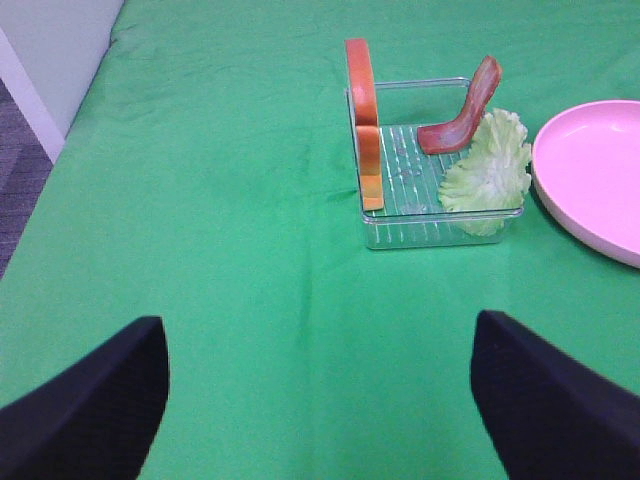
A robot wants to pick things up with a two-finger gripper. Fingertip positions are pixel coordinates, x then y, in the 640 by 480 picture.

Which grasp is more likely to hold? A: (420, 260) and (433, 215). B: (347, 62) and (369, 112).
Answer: A

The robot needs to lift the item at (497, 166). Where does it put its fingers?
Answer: [[337, 118], [386, 116]]

